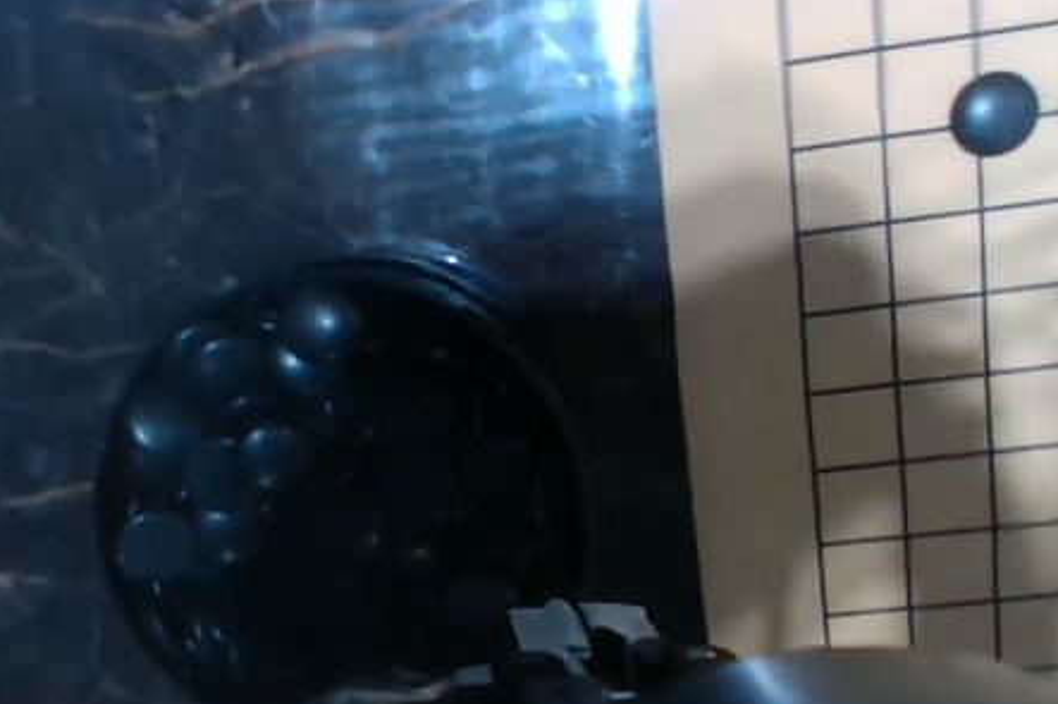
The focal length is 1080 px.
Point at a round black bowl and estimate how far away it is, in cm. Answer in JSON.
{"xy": [342, 480], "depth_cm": 28.1}
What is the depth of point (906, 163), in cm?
28.9
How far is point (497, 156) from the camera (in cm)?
30.1
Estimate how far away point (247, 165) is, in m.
0.309
